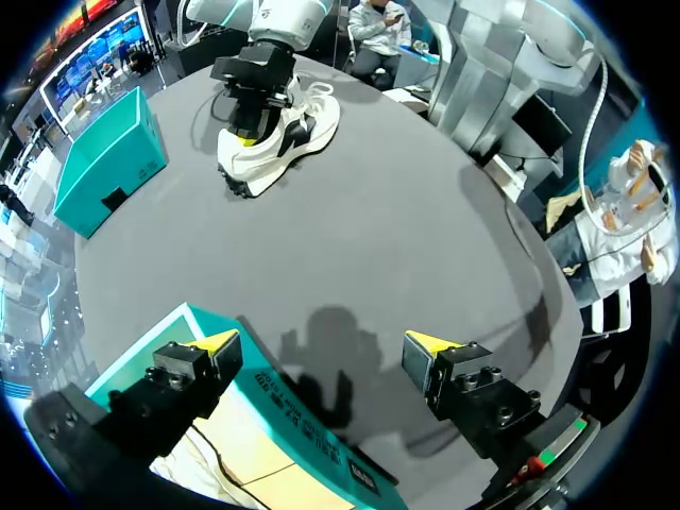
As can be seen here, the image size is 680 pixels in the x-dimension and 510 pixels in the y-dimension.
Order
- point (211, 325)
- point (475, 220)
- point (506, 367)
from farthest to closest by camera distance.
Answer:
point (475, 220), point (506, 367), point (211, 325)

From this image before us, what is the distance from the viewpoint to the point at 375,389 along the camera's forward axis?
10.42 inches

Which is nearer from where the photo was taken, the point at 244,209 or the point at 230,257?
the point at 230,257

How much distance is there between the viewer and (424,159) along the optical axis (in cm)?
42.6

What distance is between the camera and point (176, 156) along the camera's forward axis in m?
0.395

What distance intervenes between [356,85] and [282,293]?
0.625 metres

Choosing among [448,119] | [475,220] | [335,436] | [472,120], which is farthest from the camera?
[448,119]

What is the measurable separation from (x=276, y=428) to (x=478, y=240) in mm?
426

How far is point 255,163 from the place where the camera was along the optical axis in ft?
1.038

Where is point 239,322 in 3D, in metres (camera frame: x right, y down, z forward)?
(-0.128, 0.094, 0.281)

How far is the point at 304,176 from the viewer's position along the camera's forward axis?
0.384 meters

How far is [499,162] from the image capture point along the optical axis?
2.629ft

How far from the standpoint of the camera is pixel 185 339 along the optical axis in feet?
0.581

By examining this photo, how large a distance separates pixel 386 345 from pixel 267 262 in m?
0.208

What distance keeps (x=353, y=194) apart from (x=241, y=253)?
0.207m

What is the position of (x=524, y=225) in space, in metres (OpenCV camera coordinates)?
(0.459, -0.068, 0.390)

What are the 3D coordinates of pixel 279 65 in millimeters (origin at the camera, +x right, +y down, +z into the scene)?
(-71, -256, 218)

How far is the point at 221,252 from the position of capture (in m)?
0.322

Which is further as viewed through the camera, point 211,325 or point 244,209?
point 244,209

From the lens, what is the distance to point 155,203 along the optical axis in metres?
0.346

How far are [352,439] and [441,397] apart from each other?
26.2 centimetres

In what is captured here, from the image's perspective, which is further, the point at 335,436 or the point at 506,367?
the point at 506,367

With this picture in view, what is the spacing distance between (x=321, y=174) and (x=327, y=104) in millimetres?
178
